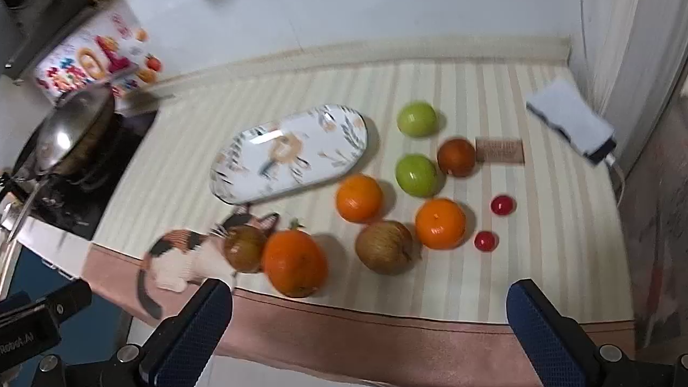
The width of the orange at 441,220 is 6.1 cm.
The dark brown fruit at 384,244 is roughly 6.8 cm across.
To grasp the orange-coloured fruit at 360,196, the gripper must open about 6.2 cm.
The distance separating the orange at 441,220 and the orange-coloured fruit at 360,196 is roughly 10.8 cm.
In reality, the green fruit at 417,118 is 5.9 cm wide.
